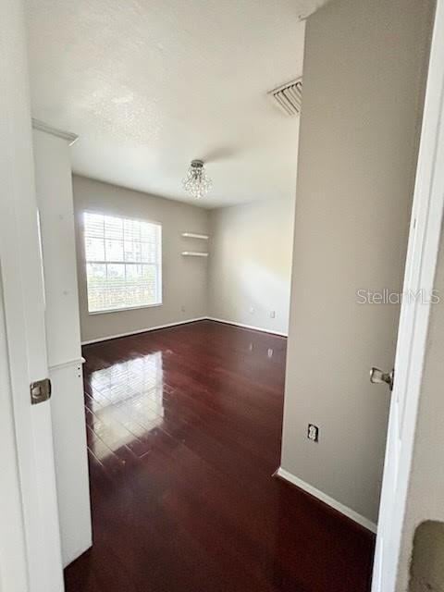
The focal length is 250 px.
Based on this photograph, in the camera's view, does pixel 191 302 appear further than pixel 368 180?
Yes

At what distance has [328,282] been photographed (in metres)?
1.31

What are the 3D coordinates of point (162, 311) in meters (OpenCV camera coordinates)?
(-1.19, 0.31, 5.06)

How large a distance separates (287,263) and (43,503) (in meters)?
4.46

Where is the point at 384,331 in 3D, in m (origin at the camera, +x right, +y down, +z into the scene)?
(0.74, 0.16, 1.16)

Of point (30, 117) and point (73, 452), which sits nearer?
point (30, 117)

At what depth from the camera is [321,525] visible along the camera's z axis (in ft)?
4.22

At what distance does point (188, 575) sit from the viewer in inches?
41.9

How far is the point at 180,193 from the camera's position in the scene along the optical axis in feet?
15.1

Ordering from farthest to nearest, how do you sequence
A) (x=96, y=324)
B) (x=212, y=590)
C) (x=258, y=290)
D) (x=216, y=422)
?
(x=258, y=290) > (x=96, y=324) > (x=216, y=422) > (x=212, y=590)

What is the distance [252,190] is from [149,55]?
2921 mm

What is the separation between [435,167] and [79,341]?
45.8 inches

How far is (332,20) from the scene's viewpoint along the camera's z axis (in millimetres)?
1208

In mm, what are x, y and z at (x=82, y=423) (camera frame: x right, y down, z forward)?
(-596, 545, 1084)

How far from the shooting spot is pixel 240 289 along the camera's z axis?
5.39m

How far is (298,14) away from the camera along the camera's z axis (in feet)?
4.14

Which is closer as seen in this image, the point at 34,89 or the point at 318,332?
the point at 318,332

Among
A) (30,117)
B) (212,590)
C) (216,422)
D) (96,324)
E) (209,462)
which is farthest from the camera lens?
(96,324)

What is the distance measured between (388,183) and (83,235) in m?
3.94

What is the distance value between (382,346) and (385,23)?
139cm

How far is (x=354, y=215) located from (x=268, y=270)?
3.76m

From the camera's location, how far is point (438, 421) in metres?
0.36

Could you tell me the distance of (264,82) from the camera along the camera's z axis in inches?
68.6
